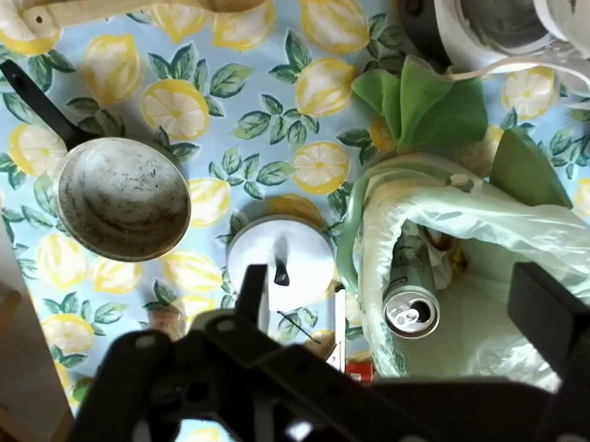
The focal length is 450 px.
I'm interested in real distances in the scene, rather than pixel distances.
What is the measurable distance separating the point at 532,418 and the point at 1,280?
1761mm

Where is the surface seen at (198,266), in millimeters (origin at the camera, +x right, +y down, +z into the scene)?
(-139, 66, 658)

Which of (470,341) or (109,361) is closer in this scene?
(109,361)

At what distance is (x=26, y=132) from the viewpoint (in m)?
0.56

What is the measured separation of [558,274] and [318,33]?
365 millimetres

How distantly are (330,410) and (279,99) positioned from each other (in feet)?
1.69

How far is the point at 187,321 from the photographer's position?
27.53 inches

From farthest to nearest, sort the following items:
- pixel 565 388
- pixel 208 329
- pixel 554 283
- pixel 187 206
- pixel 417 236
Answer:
pixel 187 206
pixel 417 236
pixel 554 283
pixel 208 329
pixel 565 388

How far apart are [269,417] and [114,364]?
0.04 metres

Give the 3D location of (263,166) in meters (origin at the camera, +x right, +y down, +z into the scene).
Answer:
(-0.041, -0.072, 0.595)

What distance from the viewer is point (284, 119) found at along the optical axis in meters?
0.57

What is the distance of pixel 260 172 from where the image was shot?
59.9 cm

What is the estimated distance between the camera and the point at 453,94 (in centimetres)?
54.0

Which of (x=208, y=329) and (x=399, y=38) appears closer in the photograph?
(x=208, y=329)

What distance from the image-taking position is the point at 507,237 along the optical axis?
1.394 ft

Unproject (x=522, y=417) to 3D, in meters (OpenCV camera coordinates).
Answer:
(0.043, 0.037, 0.084)

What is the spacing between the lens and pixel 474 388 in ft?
0.30

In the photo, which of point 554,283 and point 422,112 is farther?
point 422,112

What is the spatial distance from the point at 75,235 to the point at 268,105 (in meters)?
0.29

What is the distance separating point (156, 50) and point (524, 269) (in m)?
0.50

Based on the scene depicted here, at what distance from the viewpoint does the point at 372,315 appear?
0.45 meters

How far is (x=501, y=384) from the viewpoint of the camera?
9.4 centimetres

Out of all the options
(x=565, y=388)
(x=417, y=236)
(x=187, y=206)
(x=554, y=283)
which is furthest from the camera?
(x=187, y=206)
